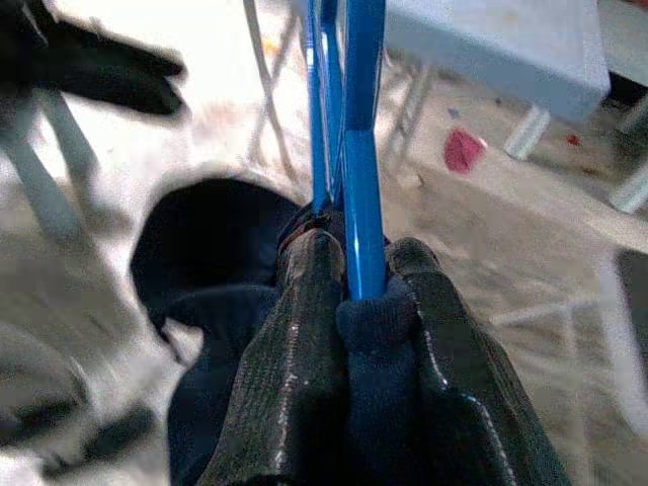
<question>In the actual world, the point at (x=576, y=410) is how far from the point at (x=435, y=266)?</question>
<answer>That's roughly 42.5 inches.</answer>
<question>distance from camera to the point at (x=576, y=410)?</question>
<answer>The point at (x=576, y=410) sits about 36.4 inches away.</answer>
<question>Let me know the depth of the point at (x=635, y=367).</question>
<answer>23.4 inches, roughly.</answer>
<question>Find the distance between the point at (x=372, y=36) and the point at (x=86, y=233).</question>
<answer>I get 44.6 inches.</answer>
